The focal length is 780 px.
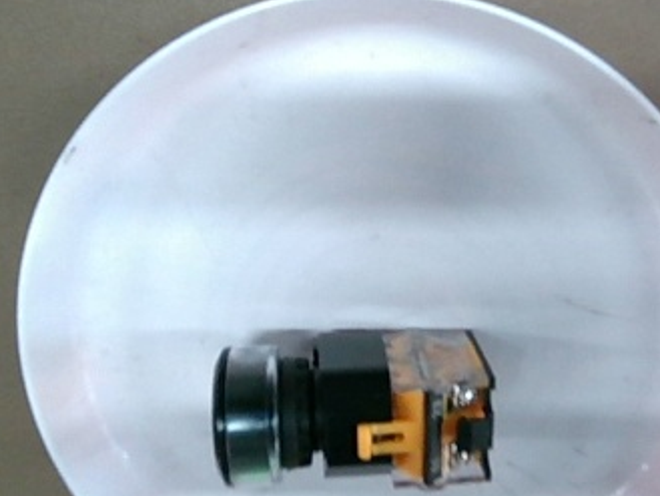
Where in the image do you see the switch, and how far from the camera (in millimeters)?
(354, 410), 186 millimeters

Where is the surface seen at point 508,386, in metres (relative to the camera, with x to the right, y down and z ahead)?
(0.051, 0.040, 0.216)

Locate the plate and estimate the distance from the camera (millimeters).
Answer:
(382, 107), 198 millimeters

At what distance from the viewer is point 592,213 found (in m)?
0.20

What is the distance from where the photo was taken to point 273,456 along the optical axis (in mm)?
189

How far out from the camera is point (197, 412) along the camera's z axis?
22.9cm

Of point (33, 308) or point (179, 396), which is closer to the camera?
point (33, 308)

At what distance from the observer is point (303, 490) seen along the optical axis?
23.2 centimetres

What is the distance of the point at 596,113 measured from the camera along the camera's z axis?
0.603ft

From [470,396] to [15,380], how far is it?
5.24 inches

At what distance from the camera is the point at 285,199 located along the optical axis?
0.21 m

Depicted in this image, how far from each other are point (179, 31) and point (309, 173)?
0.154 ft

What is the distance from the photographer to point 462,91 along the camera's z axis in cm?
19.3

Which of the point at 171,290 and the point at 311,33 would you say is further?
the point at 171,290

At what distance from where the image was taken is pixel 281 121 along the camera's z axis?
20.3 cm

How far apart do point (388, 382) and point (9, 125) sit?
0.388 feet

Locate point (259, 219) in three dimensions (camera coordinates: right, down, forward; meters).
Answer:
(-0.018, -0.007, 0.212)

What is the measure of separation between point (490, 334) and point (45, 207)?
117 millimetres
